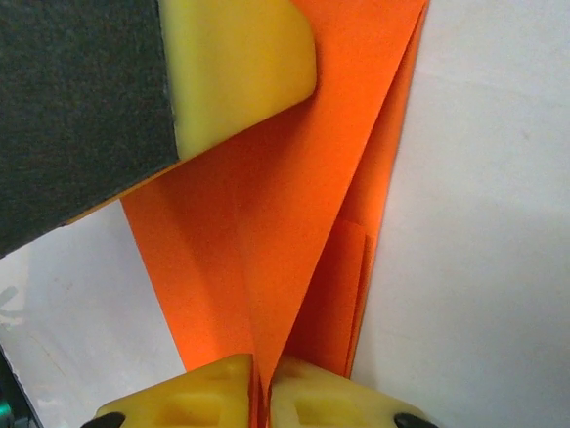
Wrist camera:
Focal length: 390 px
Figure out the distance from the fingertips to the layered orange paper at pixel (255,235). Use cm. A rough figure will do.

3

